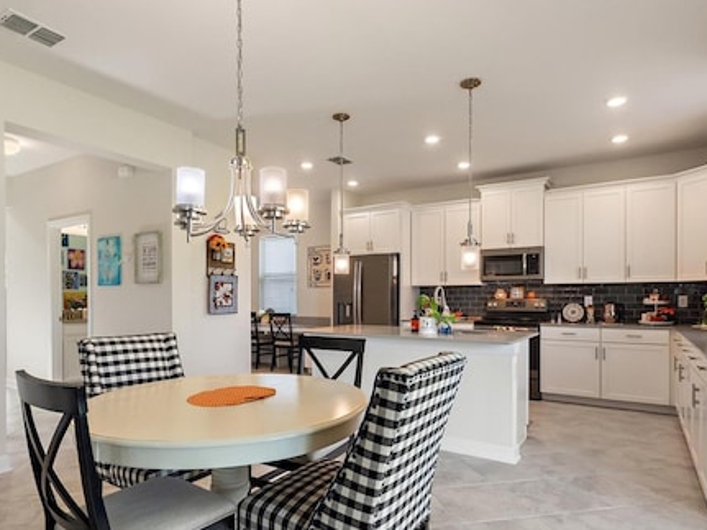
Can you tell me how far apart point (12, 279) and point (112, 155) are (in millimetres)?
3528

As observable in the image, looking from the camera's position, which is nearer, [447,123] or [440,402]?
[440,402]

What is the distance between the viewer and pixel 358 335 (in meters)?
3.72

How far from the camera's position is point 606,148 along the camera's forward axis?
498 centimetres

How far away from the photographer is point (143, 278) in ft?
14.9

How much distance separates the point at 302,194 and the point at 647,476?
2.76 metres

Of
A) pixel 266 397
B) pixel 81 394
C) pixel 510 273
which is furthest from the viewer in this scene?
pixel 510 273

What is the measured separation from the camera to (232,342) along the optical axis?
482 cm

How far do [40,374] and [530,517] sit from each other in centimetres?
590

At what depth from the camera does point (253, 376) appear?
95.6 inches

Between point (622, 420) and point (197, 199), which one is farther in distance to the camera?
point (622, 420)

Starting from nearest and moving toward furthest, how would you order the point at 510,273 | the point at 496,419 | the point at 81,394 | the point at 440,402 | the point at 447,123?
1. the point at 81,394
2. the point at 440,402
3. the point at 496,419
4. the point at 447,123
5. the point at 510,273

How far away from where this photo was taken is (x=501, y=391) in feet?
10.9

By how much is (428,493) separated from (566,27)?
2.57 m

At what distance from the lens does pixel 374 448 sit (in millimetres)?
1287

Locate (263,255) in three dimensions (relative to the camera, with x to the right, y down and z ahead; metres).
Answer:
(-1.52, -0.15, 8.02)

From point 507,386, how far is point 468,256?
122cm

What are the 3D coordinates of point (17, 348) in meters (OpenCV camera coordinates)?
(-4.43, 1.11, 6.16)

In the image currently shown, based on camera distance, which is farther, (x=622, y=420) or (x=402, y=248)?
(x=402, y=248)

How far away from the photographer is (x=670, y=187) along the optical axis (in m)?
4.82

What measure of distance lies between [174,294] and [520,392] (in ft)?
9.98

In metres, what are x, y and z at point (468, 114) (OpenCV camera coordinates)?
(0.93, -1.22, 4.01)

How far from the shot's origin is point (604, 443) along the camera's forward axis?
3653mm
